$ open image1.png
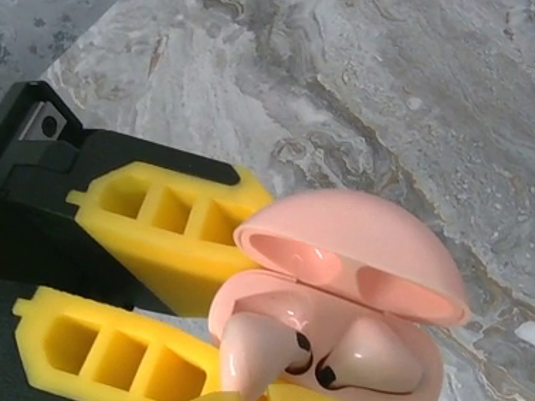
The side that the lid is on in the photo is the right.
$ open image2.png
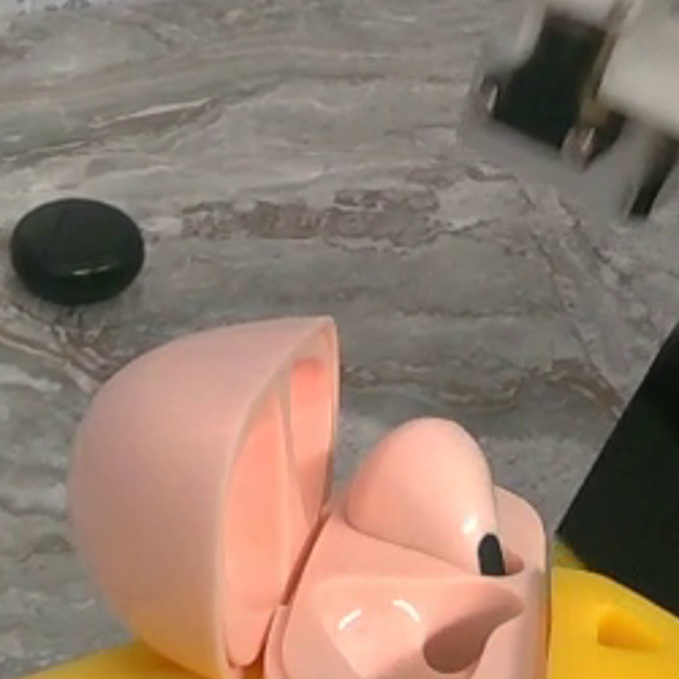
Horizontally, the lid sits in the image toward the left.
